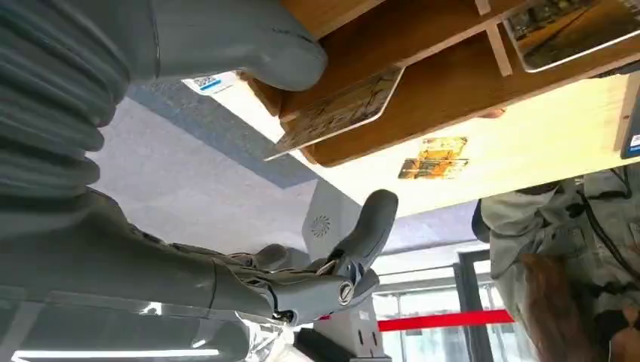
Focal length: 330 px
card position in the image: (340, 109)
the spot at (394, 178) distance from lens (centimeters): 49
